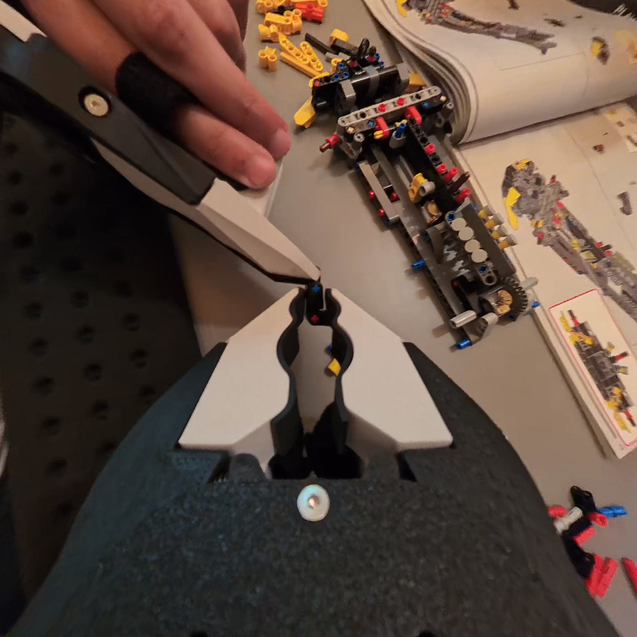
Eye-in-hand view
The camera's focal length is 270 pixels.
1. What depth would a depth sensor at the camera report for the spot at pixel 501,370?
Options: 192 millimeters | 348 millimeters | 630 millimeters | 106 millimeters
192 millimeters
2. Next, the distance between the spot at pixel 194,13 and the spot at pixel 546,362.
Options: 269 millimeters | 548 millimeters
269 millimeters
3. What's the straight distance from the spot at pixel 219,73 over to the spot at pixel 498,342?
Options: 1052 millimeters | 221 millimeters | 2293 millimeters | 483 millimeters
221 millimeters
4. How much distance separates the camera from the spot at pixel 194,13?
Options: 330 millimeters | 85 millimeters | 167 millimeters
85 millimeters
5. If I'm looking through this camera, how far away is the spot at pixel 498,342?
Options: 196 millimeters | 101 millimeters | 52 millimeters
196 millimeters
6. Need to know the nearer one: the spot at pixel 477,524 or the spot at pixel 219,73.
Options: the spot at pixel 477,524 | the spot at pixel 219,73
the spot at pixel 477,524
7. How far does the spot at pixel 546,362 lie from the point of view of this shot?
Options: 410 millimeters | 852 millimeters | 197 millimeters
197 millimeters
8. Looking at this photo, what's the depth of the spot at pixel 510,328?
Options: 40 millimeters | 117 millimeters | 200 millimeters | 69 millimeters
200 millimeters
